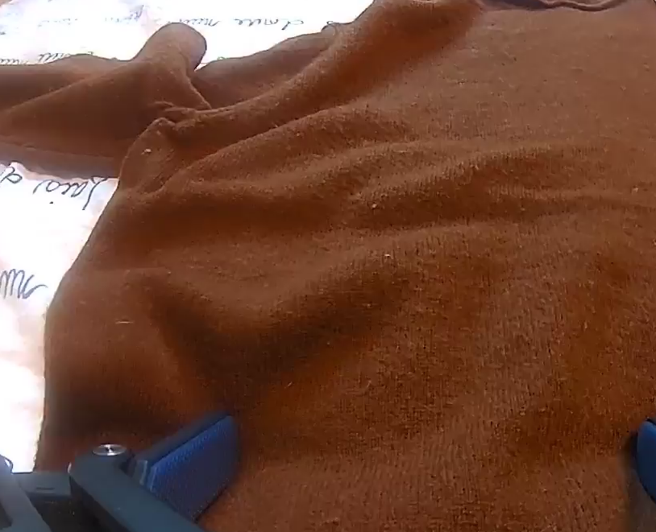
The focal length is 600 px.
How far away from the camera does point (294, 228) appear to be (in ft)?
0.628

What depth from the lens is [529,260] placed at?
167 mm

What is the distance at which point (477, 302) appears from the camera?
15.7 cm

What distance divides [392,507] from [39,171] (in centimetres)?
21.2

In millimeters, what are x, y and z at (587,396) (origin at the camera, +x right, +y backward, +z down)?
(60, -128, 31)

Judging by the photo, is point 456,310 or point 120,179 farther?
point 120,179

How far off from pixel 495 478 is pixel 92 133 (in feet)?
0.699

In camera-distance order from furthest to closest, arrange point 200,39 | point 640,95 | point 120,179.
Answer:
point 200,39, point 640,95, point 120,179

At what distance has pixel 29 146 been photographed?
254mm

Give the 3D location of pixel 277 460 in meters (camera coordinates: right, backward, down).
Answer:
(-0.012, -0.131, 0.044)

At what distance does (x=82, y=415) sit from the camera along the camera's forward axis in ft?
0.463

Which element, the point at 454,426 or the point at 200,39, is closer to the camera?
the point at 454,426

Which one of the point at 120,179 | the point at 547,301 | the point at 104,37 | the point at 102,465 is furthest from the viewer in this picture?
the point at 104,37

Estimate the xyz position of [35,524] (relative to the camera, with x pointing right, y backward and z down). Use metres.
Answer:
(-0.044, -0.074, 0.036)

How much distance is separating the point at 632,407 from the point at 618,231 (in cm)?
6.9

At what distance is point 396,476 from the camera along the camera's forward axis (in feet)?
0.392

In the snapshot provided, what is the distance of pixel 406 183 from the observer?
0.194 metres

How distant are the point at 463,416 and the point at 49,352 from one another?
112mm

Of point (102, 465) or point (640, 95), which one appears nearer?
point (102, 465)

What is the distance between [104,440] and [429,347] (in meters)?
0.085

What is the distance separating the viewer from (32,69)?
0.286m

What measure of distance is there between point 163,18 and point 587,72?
27.0 centimetres

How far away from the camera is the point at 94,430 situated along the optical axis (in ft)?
0.458
